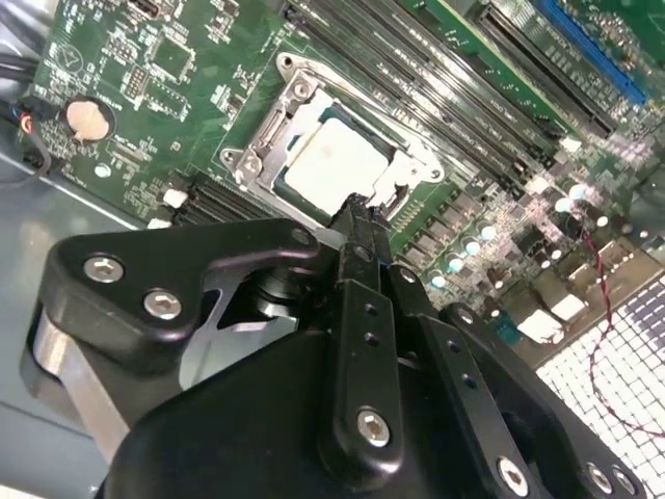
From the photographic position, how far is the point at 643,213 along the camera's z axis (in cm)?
22.2

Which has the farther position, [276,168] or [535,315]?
[535,315]

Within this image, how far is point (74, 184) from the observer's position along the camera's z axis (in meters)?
0.223

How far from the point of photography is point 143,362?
0.067 m

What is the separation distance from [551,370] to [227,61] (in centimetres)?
23.9

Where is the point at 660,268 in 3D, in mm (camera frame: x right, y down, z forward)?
(169, 11, 209)

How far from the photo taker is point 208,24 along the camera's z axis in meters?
0.185

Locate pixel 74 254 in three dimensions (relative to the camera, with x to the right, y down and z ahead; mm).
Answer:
(-44, 1, 70)

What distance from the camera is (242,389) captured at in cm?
6.7

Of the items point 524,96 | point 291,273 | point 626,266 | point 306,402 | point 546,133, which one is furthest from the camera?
point 626,266

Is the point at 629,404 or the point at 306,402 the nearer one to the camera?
the point at 306,402

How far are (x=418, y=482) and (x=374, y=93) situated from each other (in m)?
0.174

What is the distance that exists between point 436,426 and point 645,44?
0.669 ft

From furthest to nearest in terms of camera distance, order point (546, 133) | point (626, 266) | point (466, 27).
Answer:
point (626, 266) > point (546, 133) > point (466, 27)

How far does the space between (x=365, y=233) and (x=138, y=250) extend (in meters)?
0.076

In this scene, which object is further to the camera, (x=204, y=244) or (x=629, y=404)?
(x=629, y=404)

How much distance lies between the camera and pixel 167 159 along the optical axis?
0.712ft

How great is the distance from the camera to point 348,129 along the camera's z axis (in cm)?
19.9

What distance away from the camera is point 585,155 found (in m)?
0.214

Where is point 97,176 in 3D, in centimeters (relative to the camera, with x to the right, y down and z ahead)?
(-12.7, -3.9, 22.2)

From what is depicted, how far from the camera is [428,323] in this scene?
97 millimetres

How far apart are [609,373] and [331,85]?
0.650ft

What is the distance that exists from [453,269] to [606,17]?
139mm
